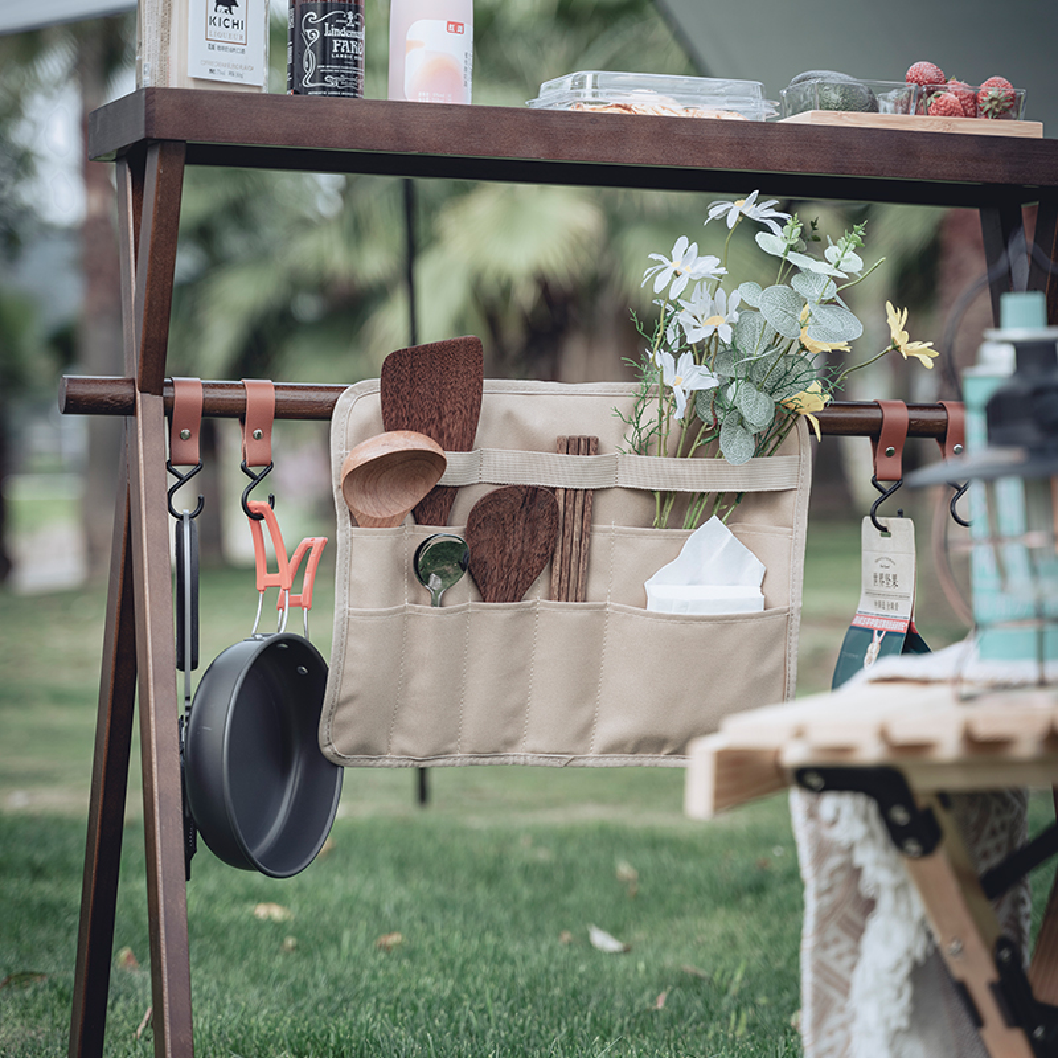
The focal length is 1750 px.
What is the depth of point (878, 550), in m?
1.416
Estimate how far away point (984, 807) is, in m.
1.096
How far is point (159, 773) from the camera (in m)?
1.232
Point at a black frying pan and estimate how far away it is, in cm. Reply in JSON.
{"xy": [261, 757], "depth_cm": 135.2}
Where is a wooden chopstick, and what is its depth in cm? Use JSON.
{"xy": [573, 528], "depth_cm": 141.0}
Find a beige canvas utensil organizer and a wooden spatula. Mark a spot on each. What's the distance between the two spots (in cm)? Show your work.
Beige canvas utensil organizer: pixel (538, 638), depth: about 141.0 cm
Wooden spatula: pixel (435, 405), depth: about 137.4 cm
Offset in the image plane: about 20.1 cm
Depth offset = 141.0 - 137.4 = 3.6 cm
Distance = sqrt(offset in the image plane^2 + depth offset^2) = sqrt(20.1^2 + 3.6^2) = 20.4 cm
